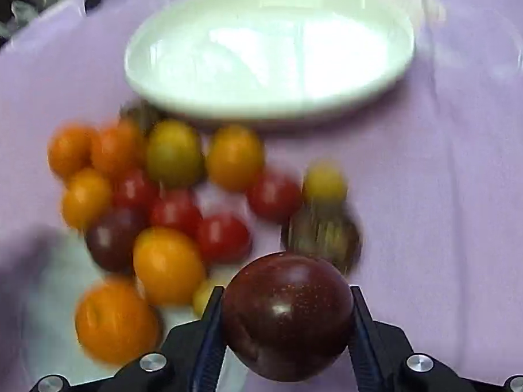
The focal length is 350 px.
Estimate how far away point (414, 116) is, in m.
0.255
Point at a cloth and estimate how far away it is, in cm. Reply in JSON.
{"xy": [57, 333], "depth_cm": 16.9}
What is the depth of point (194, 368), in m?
0.076
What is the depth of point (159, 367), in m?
0.072
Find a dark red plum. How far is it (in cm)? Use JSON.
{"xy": [287, 310], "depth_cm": 9.4}
